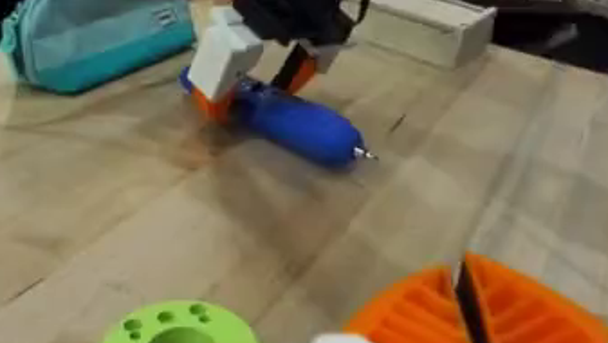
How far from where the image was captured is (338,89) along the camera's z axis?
2.326 ft

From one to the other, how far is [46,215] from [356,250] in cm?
22.0

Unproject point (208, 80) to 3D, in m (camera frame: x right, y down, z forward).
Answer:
(-0.080, -0.075, 0.558)

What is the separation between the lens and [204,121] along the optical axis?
60.4 centimetres

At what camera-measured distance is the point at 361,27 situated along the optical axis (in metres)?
0.841

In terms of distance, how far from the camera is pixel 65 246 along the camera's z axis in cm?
43.2

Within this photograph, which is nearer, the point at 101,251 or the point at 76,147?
the point at 101,251

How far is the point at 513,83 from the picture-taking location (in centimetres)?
78.4

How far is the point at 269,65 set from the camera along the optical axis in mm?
732

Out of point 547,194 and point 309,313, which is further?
point 547,194

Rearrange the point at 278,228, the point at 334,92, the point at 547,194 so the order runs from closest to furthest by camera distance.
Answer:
the point at 278,228
the point at 547,194
the point at 334,92

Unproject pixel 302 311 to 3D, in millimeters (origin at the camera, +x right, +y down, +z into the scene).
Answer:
(-1, 88, 408)

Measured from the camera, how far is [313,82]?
71.6 centimetres

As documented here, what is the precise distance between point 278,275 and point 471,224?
17.2 centimetres

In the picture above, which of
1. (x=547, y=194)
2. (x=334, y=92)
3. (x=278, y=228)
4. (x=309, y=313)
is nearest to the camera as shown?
(x=309, y=313)

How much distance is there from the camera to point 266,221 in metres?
0.484

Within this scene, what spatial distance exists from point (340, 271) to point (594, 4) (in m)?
1.336

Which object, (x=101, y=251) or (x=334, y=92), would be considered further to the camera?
(x=334, y=92)

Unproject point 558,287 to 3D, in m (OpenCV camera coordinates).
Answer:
(0.180, 0.082, 0.459)

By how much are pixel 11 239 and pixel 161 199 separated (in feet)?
0.353

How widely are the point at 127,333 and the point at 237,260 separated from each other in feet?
0.360

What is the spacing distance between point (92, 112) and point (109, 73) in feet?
0.232

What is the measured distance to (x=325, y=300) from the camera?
419mm
